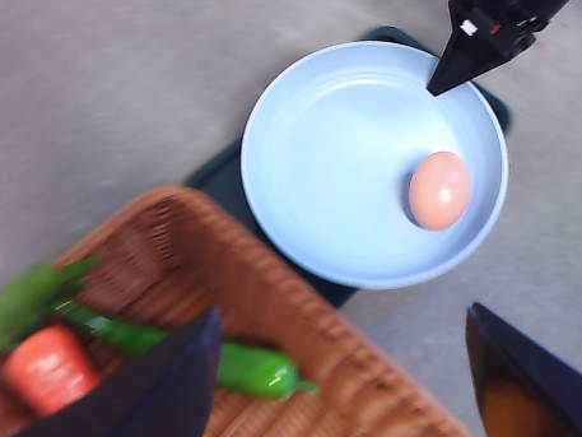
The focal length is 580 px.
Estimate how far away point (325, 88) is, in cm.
52.3
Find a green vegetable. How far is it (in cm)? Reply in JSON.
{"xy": [0, 321], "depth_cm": 36.2}
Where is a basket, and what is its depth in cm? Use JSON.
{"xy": [178, 257], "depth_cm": 44.1}
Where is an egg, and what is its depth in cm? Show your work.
Location: (442, 181)
Endpoints: (440, 152), (440, 228)
Size in pixels = 228 - 152 = 76 px
True size ≈ 6.2 cm
Depth = focal length × true size / size in pixels = 580 × 6.2 / 76 = 47.3 cm
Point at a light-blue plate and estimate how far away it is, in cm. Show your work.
Location: (340, 130)
Endpoints: (268, 88), (477, 242)
Size in pixels = √((477 - 268)² + (242 - 88)²) = 260 px
True size ≈ 21.8 cm
Depth = focal length × true size / size in pixels = 580 × 21.8 / 260 = 48.6 cm
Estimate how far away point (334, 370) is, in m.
0.38
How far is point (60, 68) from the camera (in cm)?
54.8
